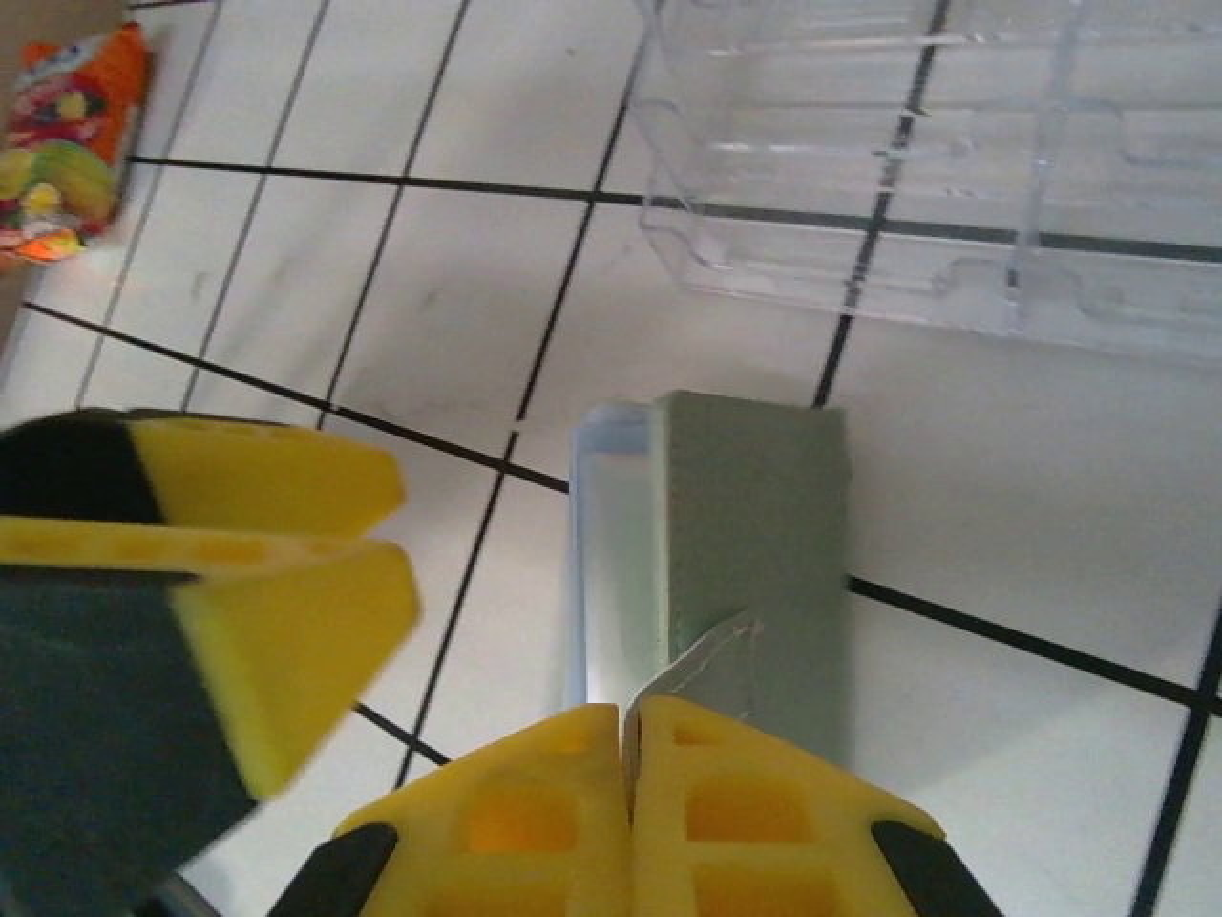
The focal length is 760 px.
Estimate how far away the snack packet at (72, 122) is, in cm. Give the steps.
Actual span ≈ 12.9 cm
Edges: (40, 260), (93, 37)
Span in the image = sqrt((93 - 40)^2 + (260 - 37)^2) = 229 px
Distance = focal length * actual span / span in the image = 760 * 12.9 / 229 = 42.8 cm
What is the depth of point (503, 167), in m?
0.29
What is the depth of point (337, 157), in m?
0.34
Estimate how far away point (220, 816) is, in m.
0.10
